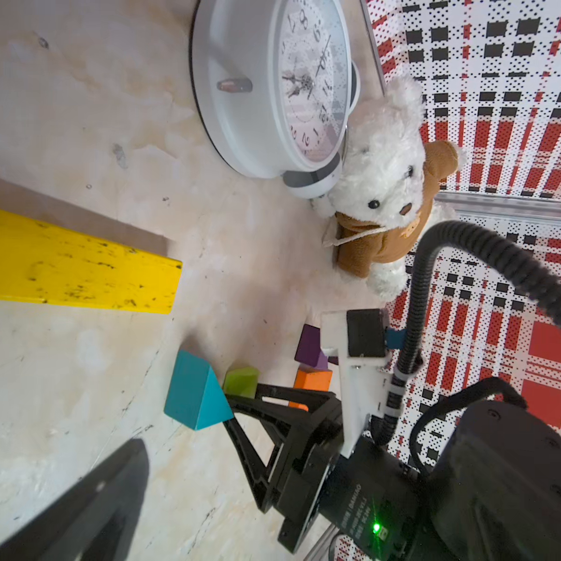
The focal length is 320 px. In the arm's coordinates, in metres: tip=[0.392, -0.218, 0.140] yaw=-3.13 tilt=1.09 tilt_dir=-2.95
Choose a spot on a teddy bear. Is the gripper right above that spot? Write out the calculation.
Teddy bear: at (380, 201)
Going straight down, the gripper lands at: (69, 352)
Gap right in the image ~ 0.254 m
Gap up in the image ~ 0.049 m
Image right, in the arm's axes = (cos(yaw), sin(yaw)) = (cos(-3.13), sin(-3.13)) = (-1.000, -0.012)
Image up, in the arm's axes = (-sin(yaw), cos(yaw)) = (0.012, -1.000)
Move = gap right * image right + gap up * image up = 0.254 * (-1.000, -0.012) + 0.049 * (0.012, -1.000) = (-0.253, -0.052) m
New position = tip + move = (0.392, -0.218) + (-0.253, -0.052) = (0.139, -0.270) m
Length of the move = sqrt((-0.253)**2 + (-0.052)**2) = 0.258 m
Lined up (within 0.02 m)? 0.258 >= 0.02, so no
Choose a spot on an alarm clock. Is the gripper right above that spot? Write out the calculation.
Alarm clock: at (271, 67)
Going straight down, the gripper lands at: (69, 352)
Gap right in the image ~ 0.089 m
Gap up in the image ~ 0.124 m
Image right, in the arm's axes = (cos(yaw), sin(yaw)) = (cos(-3.13), sin(-3.13)) = (-1.000, -0.012)
Image up, in the arm's axes = (-sin(yaw), cos(yaw)) = (0.012, -1.000)
Move = gap right * image right + gap up * image up = 0.089 * (-1.000, -0.012) + 0.124 * (0.012, -1.000) = (-0.088, -0.125) m
New position = tip + move = (0.392, -0.218) + (-0.088, -0.125) = (0.304, -0.343) m
Length of the move = sqrt((-0.088)**2 + (-0.125)**2) = 0.153 m
Lined up (within 0.02 m)? 0.153 >= 0.02, so no
